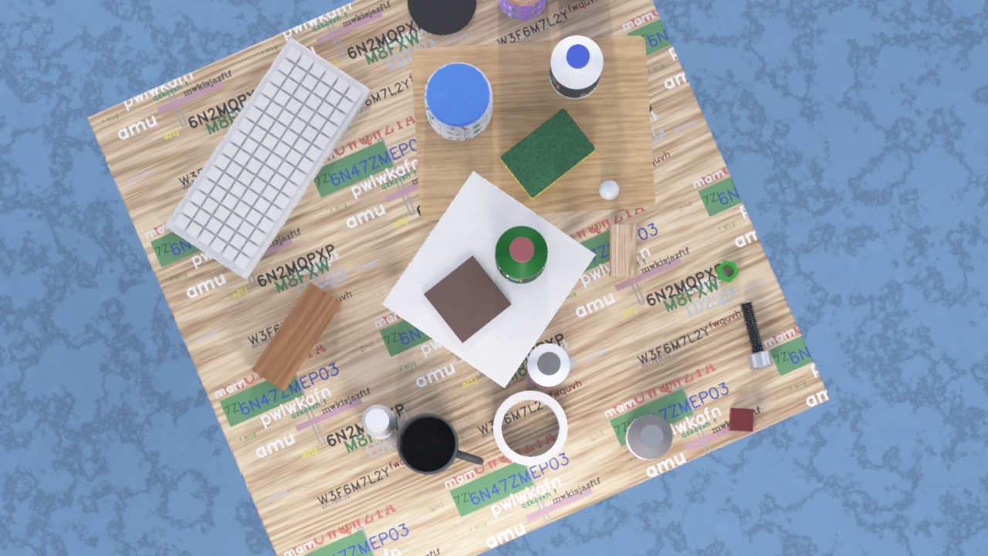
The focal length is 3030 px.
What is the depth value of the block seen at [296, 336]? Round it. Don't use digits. three hundred ninety-six centimetres
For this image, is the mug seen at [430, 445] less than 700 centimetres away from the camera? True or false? true
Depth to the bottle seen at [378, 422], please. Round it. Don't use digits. three hundred eighty-nine centimetres
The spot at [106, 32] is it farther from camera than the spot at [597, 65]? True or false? true
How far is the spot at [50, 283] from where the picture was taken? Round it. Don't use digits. four hundred sixty-one centimetres
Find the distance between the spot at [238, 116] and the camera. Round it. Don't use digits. four hundred one centimetres
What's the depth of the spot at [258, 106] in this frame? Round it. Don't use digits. four hundred one centimetres
